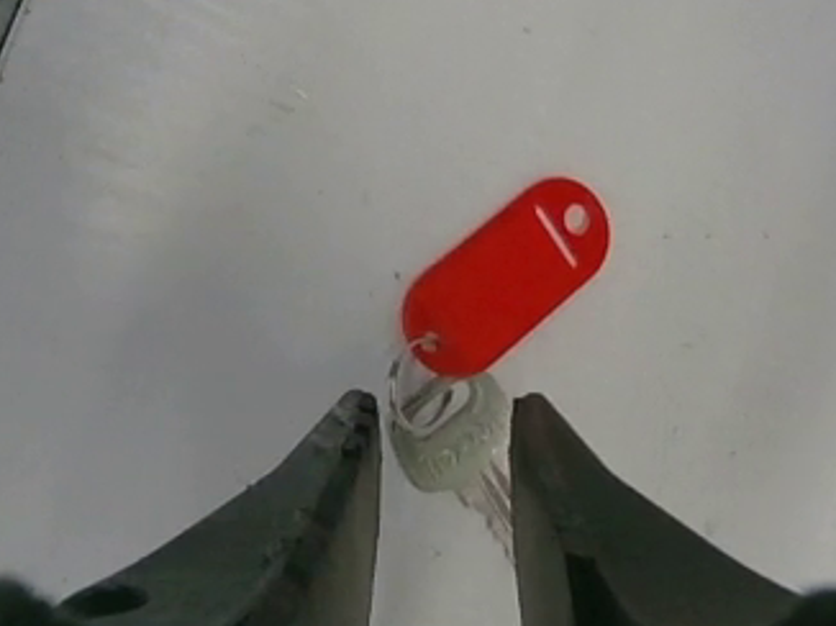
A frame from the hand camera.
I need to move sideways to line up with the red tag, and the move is 1.0 centimeters right.
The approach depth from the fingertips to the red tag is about 4.1 centimeters.
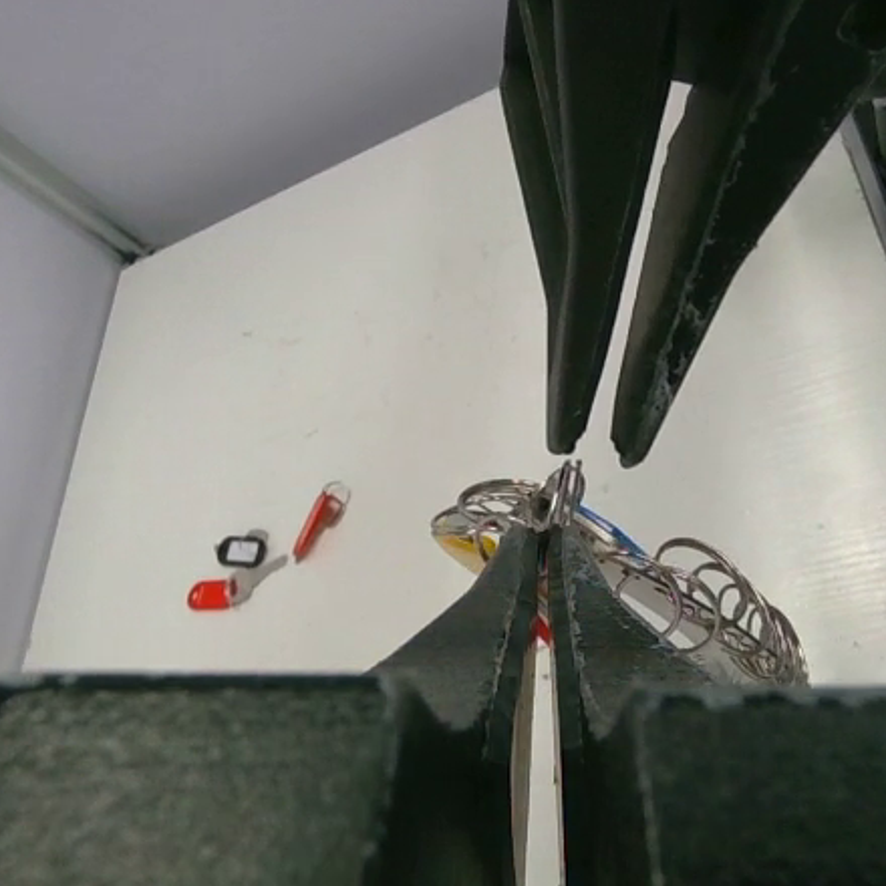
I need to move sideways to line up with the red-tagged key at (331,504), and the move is 15.5 centimeters left.
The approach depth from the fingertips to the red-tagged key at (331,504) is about 23.9 centimeters.
